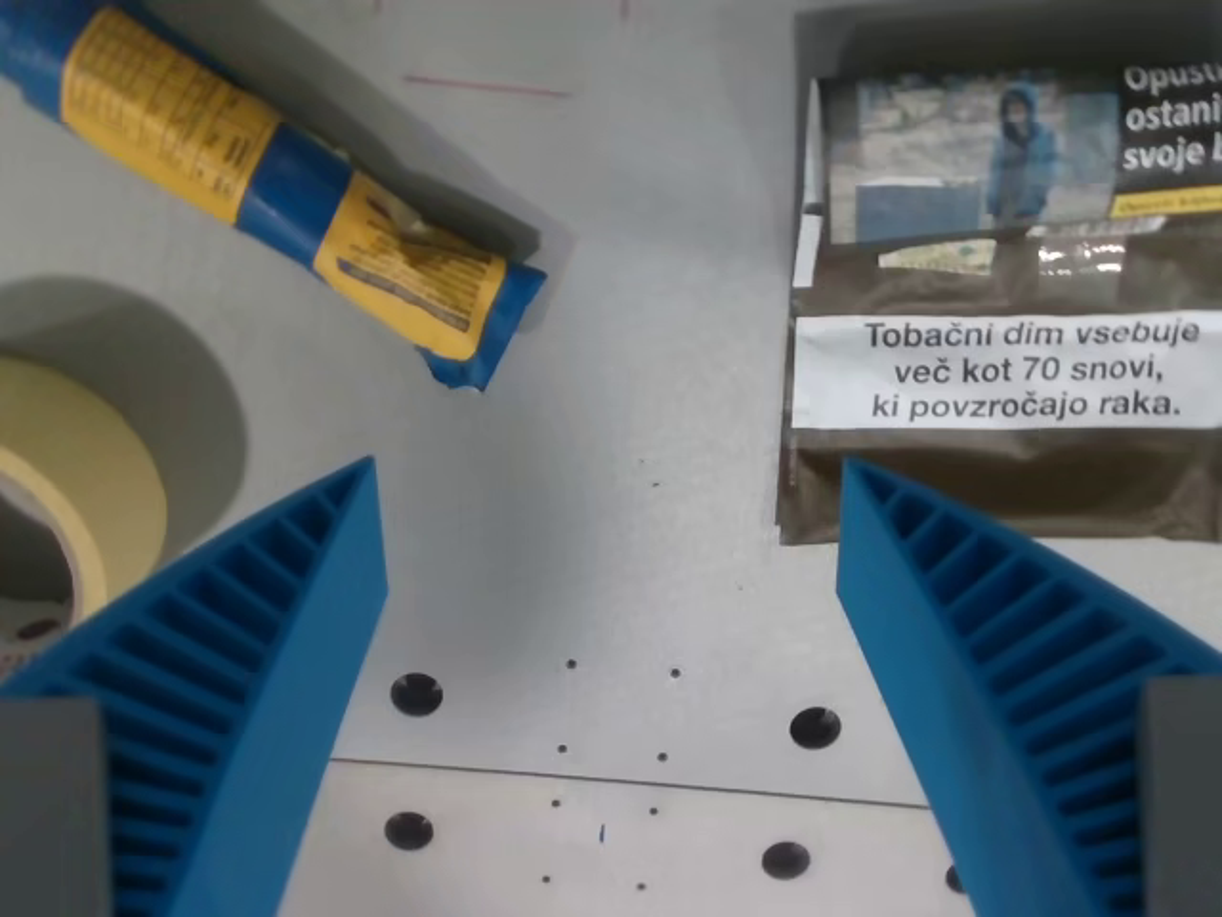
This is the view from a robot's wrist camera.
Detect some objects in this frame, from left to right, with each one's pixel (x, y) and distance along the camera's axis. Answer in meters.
beige masking tape roll: [67, 455]; 0.322 m
blue and yellow tube: [125, 86]; 0.282 m
brown tobacco pouch: [1064, 386]; 0.349 m

